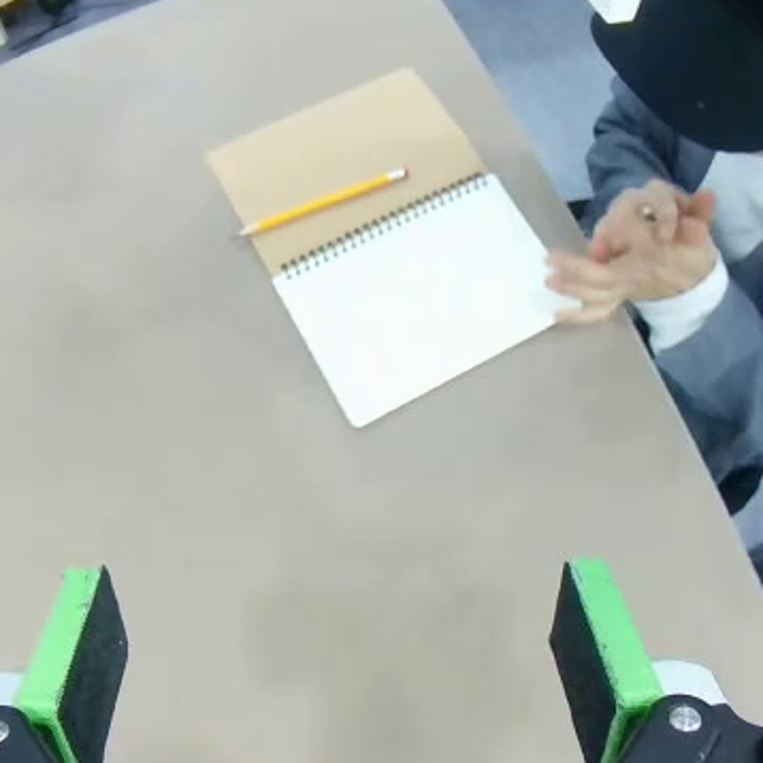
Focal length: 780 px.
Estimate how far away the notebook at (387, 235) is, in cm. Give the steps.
Real size ≈ 20.6 cm
Edge pixels: (279, 293), (496, 178)
Apparent size = √((496 − 279)² + (293 − 178)²) = 246 px
Distance = focal length × real size ÷ apparent size = 780 × 20.6 ÷ 246 = 65.3 cm
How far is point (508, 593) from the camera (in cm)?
54.1
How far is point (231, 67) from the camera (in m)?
0.67
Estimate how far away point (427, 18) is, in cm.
69.6
